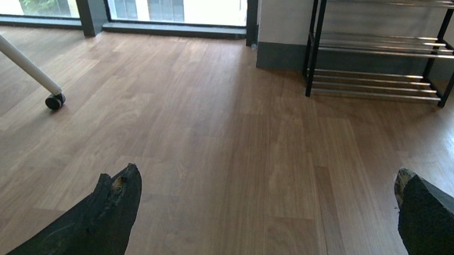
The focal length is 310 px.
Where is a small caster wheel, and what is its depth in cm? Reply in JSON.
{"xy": [55, 102], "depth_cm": 106.5}
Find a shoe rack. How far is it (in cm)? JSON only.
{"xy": [413, 86], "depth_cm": 122.4}
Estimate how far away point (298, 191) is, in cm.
75.9
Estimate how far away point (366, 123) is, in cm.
100.4
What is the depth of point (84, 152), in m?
0.864
